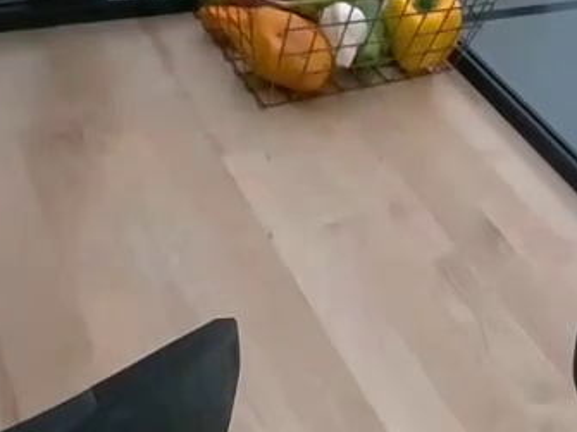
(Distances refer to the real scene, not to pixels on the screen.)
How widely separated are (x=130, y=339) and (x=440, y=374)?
207 millimetres

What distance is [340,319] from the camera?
394 millimetres

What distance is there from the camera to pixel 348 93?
56.5cm

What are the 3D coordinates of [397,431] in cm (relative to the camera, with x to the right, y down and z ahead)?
(7.0, 13.8, 34.5)

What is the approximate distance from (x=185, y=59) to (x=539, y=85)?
2.010 m

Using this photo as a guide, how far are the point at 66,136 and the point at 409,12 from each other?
335 millimetres

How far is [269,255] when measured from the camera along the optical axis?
16.68 inches

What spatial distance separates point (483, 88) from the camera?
59.5 cm

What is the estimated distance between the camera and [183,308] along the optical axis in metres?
0.387

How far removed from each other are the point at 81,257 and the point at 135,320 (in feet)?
0.210

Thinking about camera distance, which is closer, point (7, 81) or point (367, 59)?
point (7, 81)

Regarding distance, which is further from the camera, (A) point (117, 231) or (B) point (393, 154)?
(B) point (393, 154)

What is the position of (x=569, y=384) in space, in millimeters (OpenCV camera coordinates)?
(205, 123, 378)

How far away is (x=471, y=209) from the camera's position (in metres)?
0.481

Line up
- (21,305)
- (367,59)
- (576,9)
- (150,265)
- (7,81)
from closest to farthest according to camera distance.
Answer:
(21,305), (150,265), (7,81), (367,59), (576,9)

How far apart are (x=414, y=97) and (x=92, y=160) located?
316mm

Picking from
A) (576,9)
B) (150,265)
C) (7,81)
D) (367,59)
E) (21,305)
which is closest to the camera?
(21,305)

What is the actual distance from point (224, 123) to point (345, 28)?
0.470 ft

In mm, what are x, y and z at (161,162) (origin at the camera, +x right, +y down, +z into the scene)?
(-100, -42, 472)

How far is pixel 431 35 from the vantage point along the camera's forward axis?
0.560m

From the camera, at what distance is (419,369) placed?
375 millimetres

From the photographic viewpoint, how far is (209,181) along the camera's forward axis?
46.5 cm
